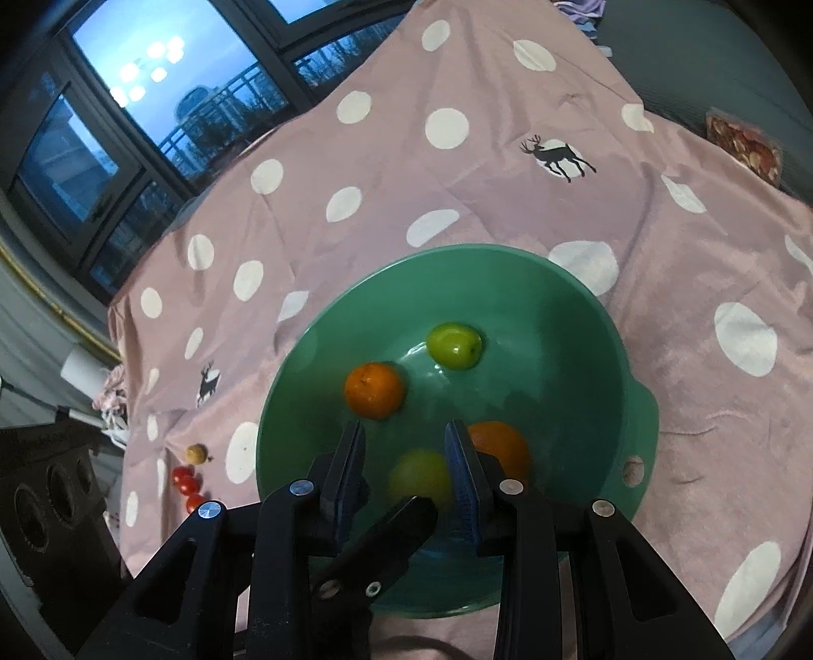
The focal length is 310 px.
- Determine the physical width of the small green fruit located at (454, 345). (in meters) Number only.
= 0.042
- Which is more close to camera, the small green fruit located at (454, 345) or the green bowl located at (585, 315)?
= green bowl
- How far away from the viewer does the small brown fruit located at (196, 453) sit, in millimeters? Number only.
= 313
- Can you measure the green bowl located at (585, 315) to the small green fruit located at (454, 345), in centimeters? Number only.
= 9.9
